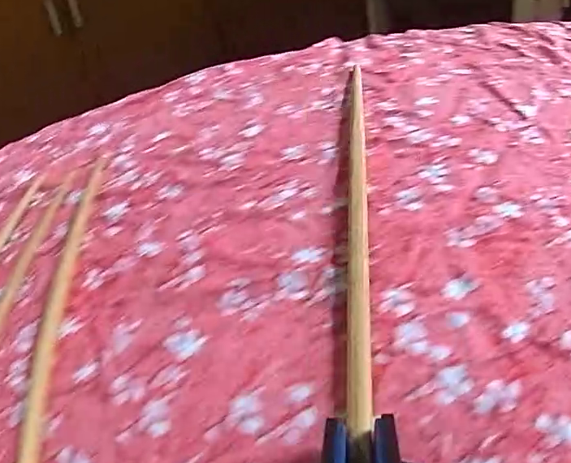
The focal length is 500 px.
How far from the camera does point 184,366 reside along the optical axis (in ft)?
0.490

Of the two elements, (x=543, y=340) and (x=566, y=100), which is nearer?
(x=543, y=340)

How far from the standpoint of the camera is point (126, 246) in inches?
7.83

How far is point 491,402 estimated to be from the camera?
121mm

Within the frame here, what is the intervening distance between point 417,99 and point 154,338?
0.580 ft

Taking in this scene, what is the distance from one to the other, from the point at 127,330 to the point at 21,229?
10.6 cm

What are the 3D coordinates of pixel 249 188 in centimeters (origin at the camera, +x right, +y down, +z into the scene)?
(-1.5, -1.8, 21.2)

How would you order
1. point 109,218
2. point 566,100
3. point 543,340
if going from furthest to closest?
point 566,100 → point 109,218 → point 543,340

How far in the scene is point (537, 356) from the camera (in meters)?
0.129

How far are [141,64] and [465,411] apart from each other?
1.323 meters

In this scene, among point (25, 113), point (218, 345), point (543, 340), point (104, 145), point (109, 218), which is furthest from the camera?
point (25, 113)

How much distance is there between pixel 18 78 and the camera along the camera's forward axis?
46.15 inches

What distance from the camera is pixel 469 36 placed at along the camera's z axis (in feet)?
1.027

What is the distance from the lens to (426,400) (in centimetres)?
12.6

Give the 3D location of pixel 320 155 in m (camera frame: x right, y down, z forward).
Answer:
(0.015, -0.034, 0.222)

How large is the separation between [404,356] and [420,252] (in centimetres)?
4.3

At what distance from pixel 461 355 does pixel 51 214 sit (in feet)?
0.649

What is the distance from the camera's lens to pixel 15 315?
0.184 m

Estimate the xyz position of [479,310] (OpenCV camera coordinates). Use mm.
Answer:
(60, 24, 145)

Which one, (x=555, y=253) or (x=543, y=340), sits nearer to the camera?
(x=543, y=340)

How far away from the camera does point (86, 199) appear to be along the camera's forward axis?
0.753ft

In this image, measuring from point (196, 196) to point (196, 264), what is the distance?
0.042 m

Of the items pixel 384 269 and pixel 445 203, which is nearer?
pixel 384 269
